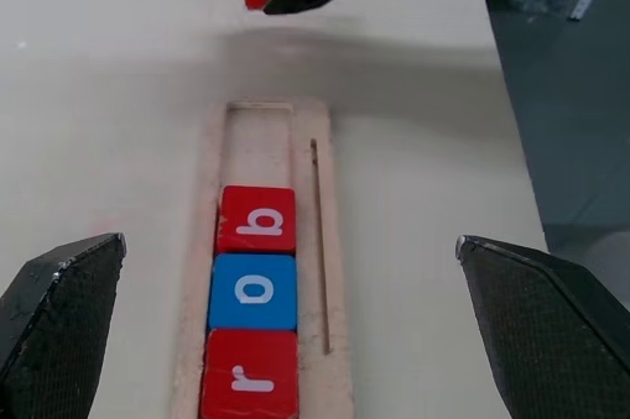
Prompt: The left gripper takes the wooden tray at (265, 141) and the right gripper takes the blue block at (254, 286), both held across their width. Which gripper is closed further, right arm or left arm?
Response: right arm

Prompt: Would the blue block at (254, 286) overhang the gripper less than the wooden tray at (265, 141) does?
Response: yes

